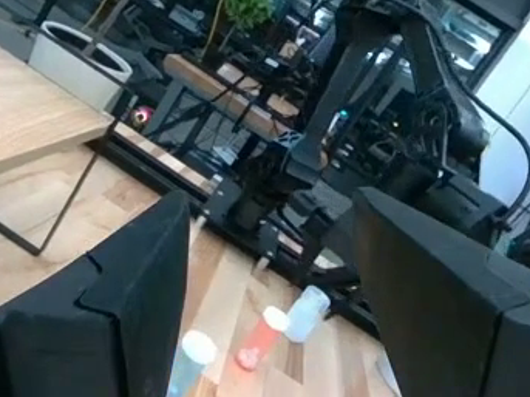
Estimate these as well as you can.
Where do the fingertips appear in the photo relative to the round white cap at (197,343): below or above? The fingertips appear above the round white cap at (197,343) in the photo.
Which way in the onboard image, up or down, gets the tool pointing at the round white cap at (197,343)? It's down.
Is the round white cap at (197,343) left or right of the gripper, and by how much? About 3.2 cm left.
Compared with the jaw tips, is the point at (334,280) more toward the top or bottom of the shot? The point at (334,280) is nearer the bottom of the shot than the jaw tips.
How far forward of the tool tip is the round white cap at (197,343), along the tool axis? About 20.3 cm along the axis.
